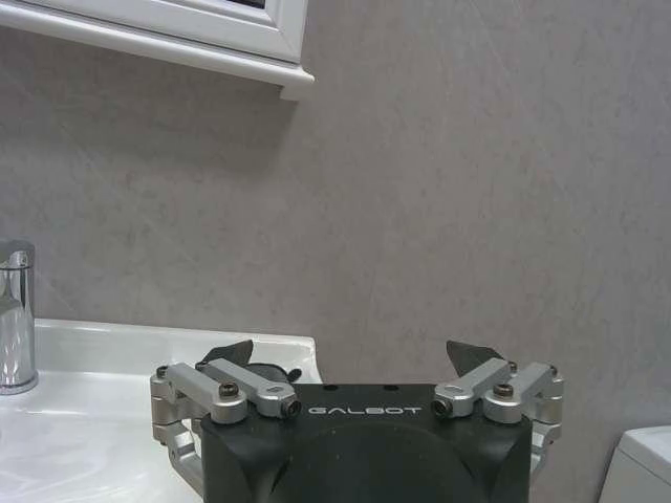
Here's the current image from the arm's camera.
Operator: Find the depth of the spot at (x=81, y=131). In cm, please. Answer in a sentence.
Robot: Measured from the camera, the spot at (x=81, y=131) is 55 cm away.
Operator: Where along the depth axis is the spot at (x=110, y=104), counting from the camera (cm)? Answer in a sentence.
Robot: The camera sees the spot at (x=110, y=104) at a depth of 55 cm.
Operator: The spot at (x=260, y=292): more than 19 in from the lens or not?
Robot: yes
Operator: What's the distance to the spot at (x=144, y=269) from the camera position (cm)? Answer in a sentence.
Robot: Looking through the camera, the spot at (x=144, y=269) is about 61 cm away.
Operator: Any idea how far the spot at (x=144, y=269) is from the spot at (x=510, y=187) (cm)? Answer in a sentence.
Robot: The Euclidean distance from the spot at (x=144, y=269) to the spot at (x=510, y=187) measures 61 cm.
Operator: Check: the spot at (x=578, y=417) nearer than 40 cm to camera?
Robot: no
